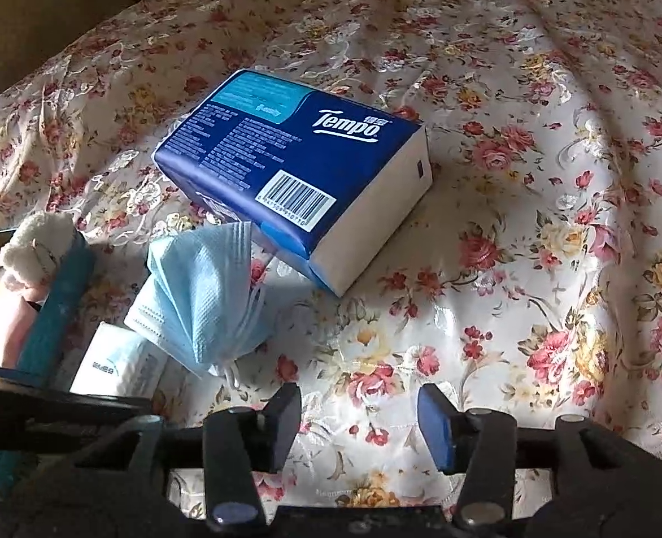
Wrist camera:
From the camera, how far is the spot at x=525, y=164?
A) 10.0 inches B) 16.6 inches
A) 10.0 inches
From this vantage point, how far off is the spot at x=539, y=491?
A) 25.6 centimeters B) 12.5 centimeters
B) 12.5 centimeters
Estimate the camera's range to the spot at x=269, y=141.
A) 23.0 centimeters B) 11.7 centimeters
A) 23.0 centimeters
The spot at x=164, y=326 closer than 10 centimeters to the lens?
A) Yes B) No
B) No
